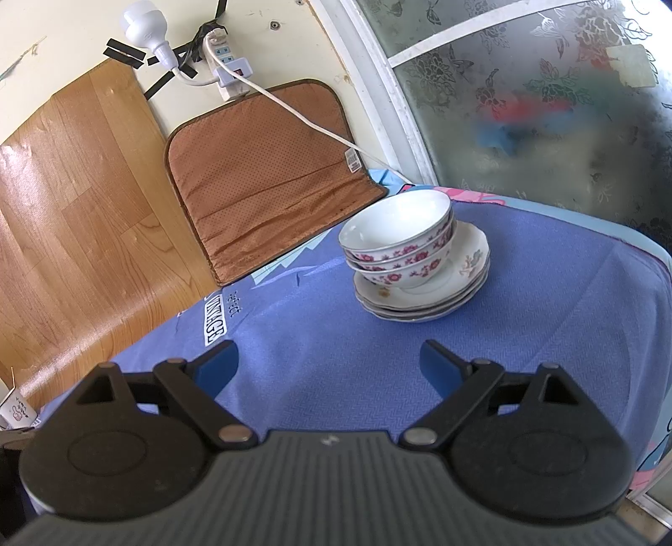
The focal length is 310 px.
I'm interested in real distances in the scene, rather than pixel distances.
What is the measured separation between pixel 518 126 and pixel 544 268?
31.6 cm

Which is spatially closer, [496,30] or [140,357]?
[496,30]

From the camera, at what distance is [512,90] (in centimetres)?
35.5

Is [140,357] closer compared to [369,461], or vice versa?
[369,461]

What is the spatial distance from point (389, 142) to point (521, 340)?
22.91 inches

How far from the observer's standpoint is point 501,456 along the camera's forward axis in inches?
1.76

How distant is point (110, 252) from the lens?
1.731ft

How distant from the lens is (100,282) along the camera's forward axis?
53.1 centimetres

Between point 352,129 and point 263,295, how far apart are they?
44.5cm

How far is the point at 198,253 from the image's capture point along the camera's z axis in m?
0.597

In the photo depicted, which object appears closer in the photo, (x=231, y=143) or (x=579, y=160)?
(x=579, y=160)

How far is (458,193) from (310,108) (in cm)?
35.8

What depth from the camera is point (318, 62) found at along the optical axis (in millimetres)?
584

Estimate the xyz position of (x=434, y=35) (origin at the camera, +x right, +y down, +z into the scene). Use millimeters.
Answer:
(184, -402, 404)

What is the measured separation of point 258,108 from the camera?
542 mm

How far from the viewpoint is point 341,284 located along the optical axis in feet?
1.105

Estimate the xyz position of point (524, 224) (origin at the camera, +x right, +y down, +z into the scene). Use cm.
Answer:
(20.1, -4.5, 27.0)
